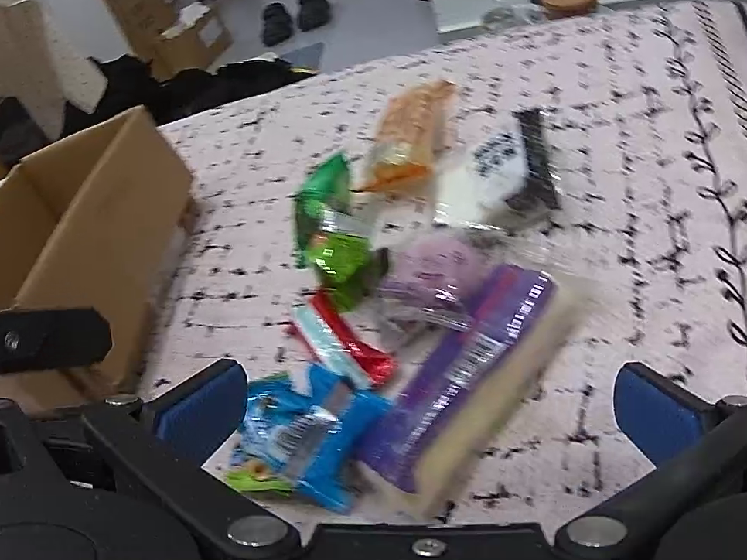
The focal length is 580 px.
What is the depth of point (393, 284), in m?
0.25
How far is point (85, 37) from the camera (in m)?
1.58
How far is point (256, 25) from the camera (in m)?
2.13
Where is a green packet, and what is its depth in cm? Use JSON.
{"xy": [325, 192], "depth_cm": 30.4}
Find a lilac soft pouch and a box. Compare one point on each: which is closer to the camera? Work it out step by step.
Lilac soft pouch: pixel (471, 384), depth ≈ 20.8 cm
Box: pixel (80, 227), depth ≈ 28.3 cm
Depths: 20.8 < 28.3
Answer: lilac soft pouch
